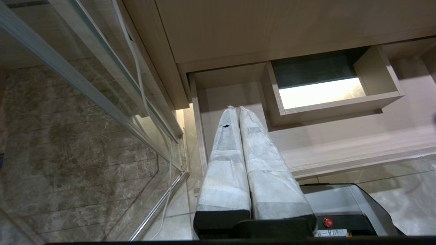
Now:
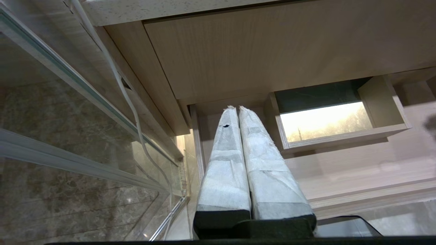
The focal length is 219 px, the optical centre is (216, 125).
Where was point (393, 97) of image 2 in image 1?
[387, 67]
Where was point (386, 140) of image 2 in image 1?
[381, 111]
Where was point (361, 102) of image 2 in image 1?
[357, 78]
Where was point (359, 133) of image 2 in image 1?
[353, 100]
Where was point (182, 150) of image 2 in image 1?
[182, 127]
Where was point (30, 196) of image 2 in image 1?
[32, 173]
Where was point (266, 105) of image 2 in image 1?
[264, 78]
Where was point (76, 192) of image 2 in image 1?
[78, 169]
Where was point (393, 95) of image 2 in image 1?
[387, 65]
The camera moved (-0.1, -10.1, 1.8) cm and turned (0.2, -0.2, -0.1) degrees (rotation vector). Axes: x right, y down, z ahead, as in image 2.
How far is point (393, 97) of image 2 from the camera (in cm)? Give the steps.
Same point in image 1: (387, 67)
Lens distortion: too large to triangulate
Depth by eye: about 67.9 cm
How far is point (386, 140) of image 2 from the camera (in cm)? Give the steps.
Same point in image 1: (381, 111)
Lens distortion: small
With the camera's turn undone = (381, 111) rotated by (-0.2, 0.2, 0.1) degrees = (382, 112)
Shift in y = 112 - 140 = -28 px
Pixels from centre = 112 - 125 = -13 px
Depth = (focal length * move down - pixels from centre * move ahead) / shift = (219 * (-10.1) - (-13) * 1.8) / (-28) = (-2211.9 - (-23.4)) / (-28) = -2188.5 / (-28) = 78.2 cm
